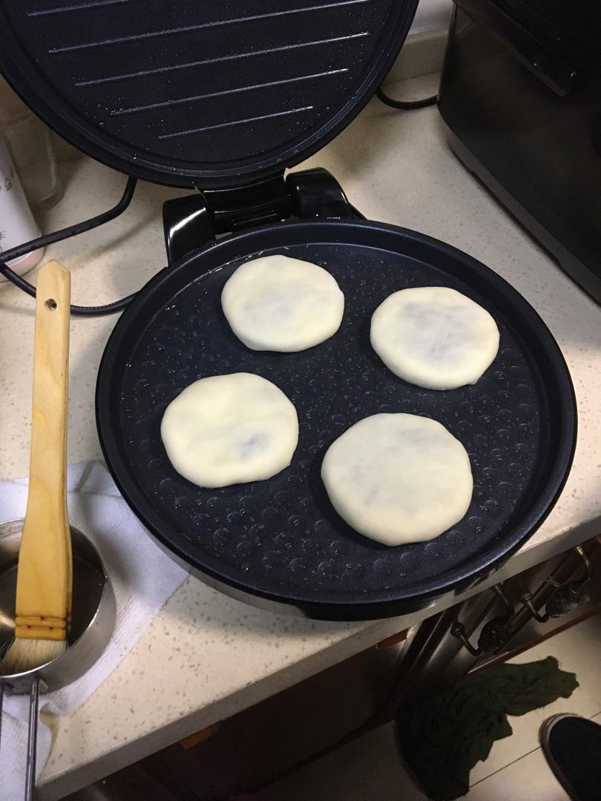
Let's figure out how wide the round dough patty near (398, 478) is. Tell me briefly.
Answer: My estimate is 3.8 in.
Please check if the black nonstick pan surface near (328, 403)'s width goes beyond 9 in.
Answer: Yes
